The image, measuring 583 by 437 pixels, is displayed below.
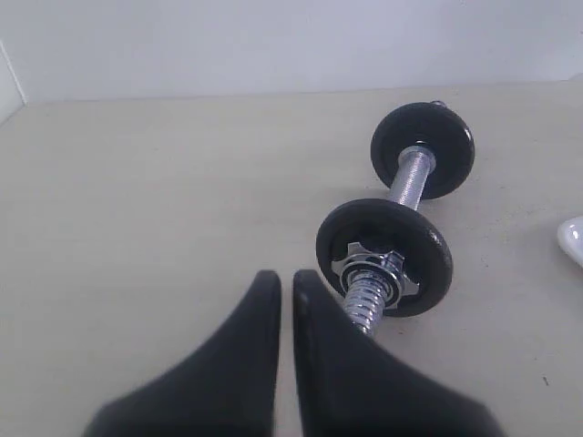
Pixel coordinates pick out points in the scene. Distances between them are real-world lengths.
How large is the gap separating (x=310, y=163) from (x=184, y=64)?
0.931 feet

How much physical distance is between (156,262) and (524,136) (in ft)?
1.402

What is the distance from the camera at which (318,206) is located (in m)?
0.439

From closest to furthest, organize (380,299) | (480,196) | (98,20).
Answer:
(380,299) < (480,196) < (98,20)

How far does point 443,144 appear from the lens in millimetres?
404

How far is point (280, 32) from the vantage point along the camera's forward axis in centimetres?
62.2

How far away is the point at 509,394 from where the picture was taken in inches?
10.72

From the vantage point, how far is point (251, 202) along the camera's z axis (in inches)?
17.72

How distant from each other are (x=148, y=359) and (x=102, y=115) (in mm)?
449

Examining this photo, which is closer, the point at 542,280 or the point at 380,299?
the point at 380,299

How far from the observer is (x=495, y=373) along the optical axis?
28.4cm

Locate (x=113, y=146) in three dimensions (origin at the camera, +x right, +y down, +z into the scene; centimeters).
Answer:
(-22.4, -6.6, 57.3)

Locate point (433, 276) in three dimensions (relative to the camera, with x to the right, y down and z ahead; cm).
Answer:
(9.1, 4.9, 28.5)

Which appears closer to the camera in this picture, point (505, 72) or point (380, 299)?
point (380, 299)

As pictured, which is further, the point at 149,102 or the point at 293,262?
the point at 149,102

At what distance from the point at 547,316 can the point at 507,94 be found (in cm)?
39.4

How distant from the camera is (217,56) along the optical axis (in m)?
0.651

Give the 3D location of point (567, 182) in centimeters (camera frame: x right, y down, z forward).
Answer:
(27.2, -1.5, 44.2)

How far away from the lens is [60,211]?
461 mm

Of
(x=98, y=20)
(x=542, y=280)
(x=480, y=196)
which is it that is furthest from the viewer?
(x=98, y=20)

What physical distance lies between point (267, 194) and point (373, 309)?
223mm

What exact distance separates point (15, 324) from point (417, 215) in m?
0.307

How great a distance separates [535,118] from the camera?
55.5 centimetres
